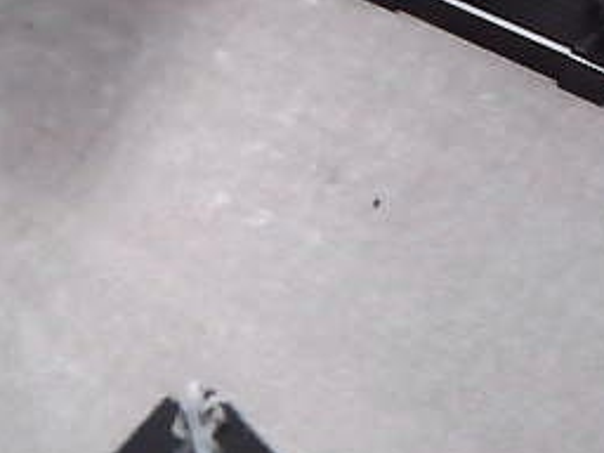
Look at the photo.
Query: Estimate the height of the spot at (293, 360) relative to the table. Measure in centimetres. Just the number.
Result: 0.0
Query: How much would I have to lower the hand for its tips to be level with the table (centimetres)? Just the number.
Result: 33.8
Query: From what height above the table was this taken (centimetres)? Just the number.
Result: 46.9
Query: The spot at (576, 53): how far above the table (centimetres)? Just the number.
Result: 2.4
